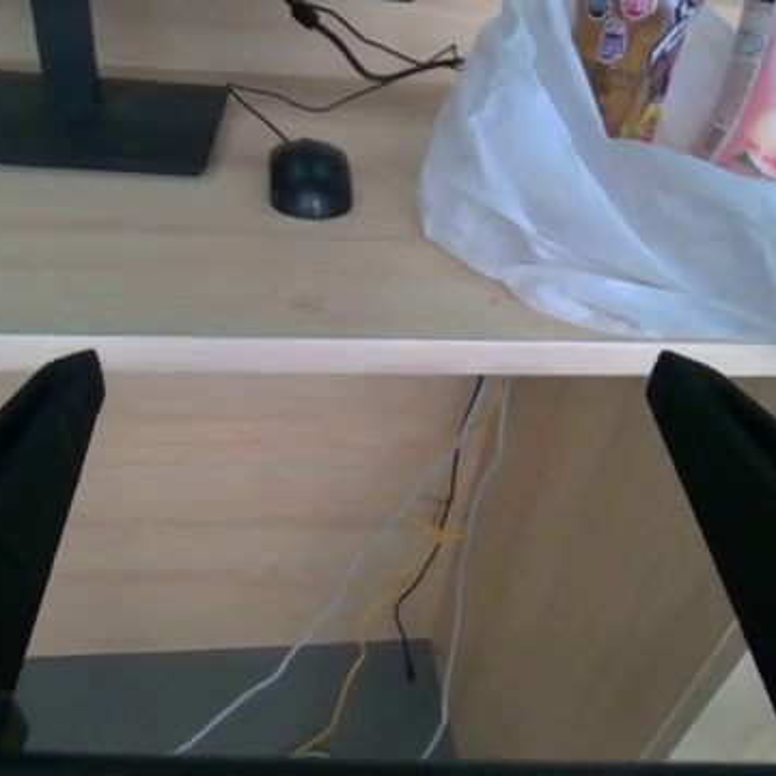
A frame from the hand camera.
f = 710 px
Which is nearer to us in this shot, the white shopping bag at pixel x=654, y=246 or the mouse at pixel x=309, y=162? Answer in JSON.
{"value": "white shopping bag"}
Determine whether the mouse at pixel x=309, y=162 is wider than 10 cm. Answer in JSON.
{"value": false}
